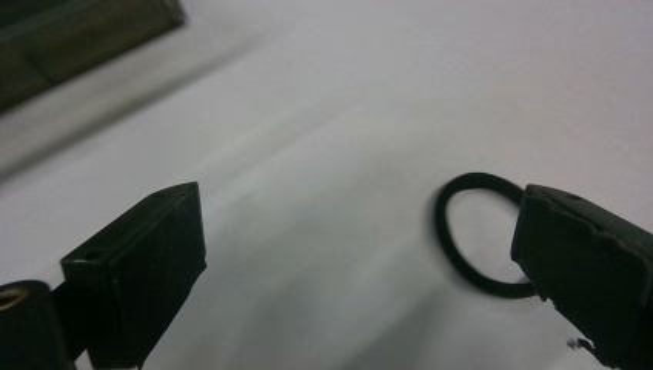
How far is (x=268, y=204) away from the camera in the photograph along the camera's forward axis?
0.140m

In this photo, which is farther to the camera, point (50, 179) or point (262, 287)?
point (50, 179)

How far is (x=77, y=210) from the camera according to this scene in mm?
142

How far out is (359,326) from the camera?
0.116 meters

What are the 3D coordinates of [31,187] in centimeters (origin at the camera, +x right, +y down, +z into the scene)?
(-13.2, 0.1, 14.9)

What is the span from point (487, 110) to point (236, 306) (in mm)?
142

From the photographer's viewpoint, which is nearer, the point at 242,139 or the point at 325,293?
the point at 325,293

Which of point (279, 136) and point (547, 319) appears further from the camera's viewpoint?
point (279, 136)

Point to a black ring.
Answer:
(472,232)

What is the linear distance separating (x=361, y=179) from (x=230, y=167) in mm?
59

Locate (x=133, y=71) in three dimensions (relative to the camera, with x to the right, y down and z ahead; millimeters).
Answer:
(-106, -62, 183)

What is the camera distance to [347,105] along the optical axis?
165 mm

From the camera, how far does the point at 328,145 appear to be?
6.05 inches

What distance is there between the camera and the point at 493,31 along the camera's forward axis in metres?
0.188

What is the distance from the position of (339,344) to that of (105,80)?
17.9 cm

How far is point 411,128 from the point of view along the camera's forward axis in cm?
15.7

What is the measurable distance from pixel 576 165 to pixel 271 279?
0.452 ft

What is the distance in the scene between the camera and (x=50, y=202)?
0.144 m
